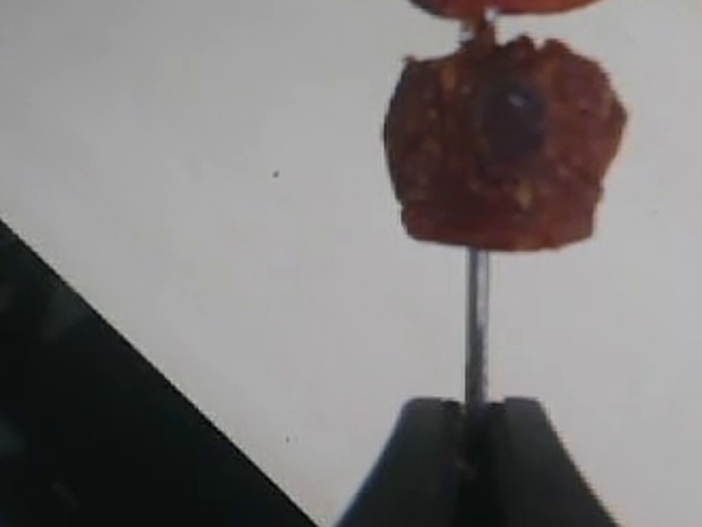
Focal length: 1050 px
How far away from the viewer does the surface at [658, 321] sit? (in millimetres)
I'd estimate 248 mm.
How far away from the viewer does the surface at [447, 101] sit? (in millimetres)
I'd estimate 102 mm.
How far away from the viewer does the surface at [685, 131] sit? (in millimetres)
I'd estimate 235 mm.
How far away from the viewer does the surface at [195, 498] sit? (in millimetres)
I'd estimate 423 mm.
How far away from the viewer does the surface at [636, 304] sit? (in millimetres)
I'd estimate 251 mm.
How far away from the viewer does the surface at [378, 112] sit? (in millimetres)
I'd estimate 290 mm.
